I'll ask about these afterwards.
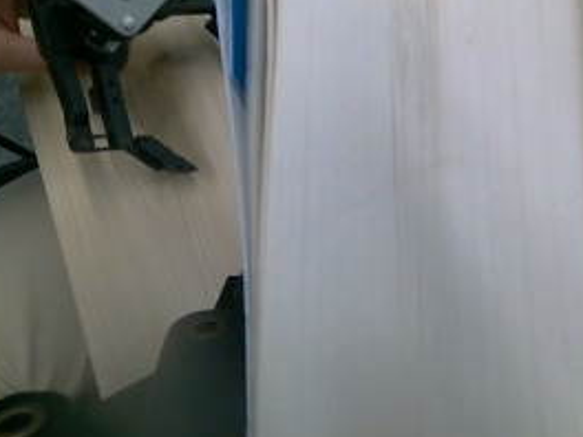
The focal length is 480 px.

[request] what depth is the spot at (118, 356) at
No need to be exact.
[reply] The spot at (118, 356) sits about 30 cm away.
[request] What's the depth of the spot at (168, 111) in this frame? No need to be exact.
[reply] It's about 35 cm away.
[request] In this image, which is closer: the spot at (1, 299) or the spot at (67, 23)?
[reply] Closer: the spot at (67, 23)
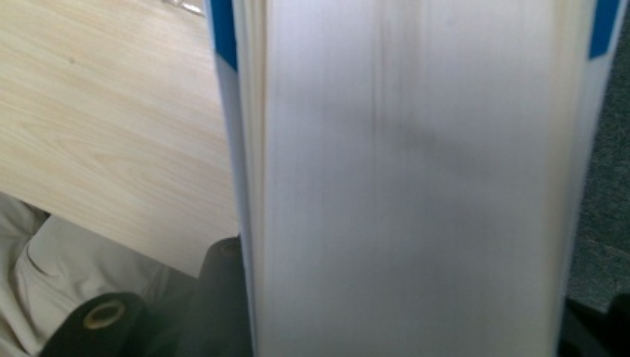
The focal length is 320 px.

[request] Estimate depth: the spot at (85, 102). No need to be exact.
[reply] Roughly 32 cm.
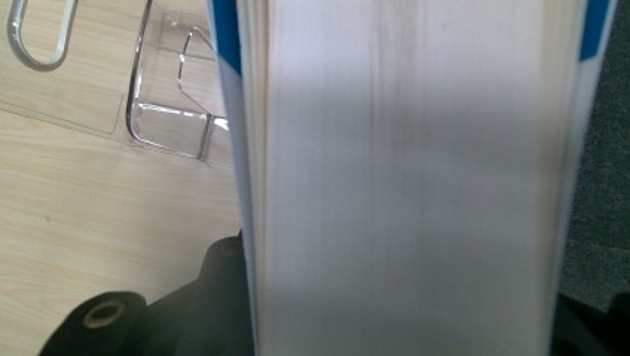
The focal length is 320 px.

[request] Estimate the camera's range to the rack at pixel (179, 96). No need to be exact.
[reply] About 32 cm from the camera.
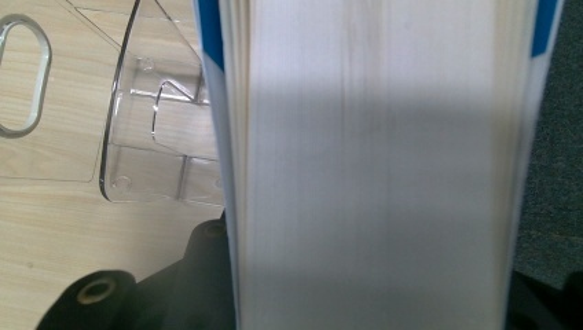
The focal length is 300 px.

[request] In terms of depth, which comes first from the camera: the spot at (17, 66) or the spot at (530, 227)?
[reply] Going with the spot at (17, 66).
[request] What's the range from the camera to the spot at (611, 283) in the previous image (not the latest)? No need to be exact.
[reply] Roughly 90 cm.
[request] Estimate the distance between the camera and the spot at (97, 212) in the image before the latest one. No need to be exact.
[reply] It's 32 cm away.
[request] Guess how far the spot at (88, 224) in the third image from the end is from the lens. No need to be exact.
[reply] 32 cm.
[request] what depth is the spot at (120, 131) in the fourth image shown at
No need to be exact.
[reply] It's about 31 cm away.
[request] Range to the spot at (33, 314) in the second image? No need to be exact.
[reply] I'd say 38 cm.
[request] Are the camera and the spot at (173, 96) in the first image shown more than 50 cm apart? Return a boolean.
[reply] False
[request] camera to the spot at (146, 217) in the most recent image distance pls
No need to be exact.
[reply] Looks like 30 cm.
